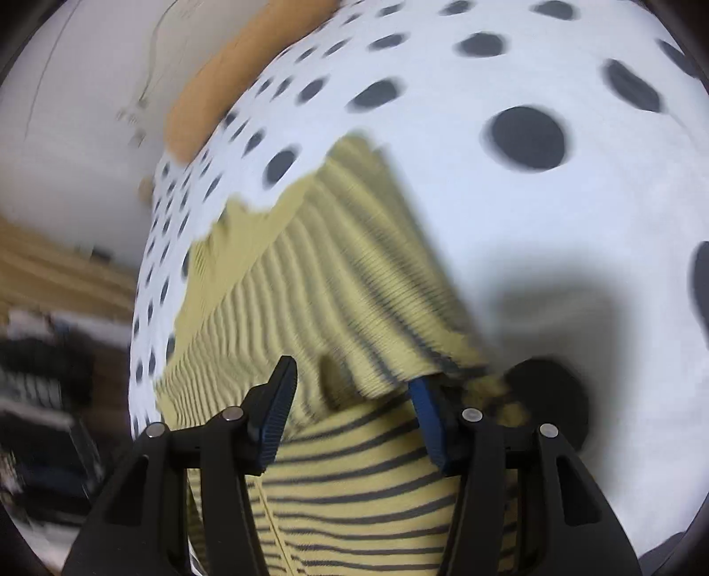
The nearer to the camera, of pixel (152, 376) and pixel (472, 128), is pixel (472, 128).
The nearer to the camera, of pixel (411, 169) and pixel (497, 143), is pixel (497, 143).
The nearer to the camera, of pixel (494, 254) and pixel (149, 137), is pixel (494, 254).
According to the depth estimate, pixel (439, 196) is 16.7 cm from the camera.
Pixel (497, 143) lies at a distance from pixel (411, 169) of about 6.8 cm.
